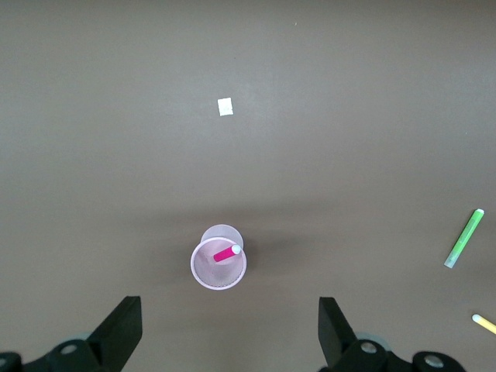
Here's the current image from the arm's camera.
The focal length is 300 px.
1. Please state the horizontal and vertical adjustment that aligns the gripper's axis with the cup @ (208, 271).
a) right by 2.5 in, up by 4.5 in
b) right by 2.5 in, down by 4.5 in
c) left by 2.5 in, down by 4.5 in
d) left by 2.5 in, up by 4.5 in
c
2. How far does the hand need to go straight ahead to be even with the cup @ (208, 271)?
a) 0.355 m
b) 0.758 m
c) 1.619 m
a
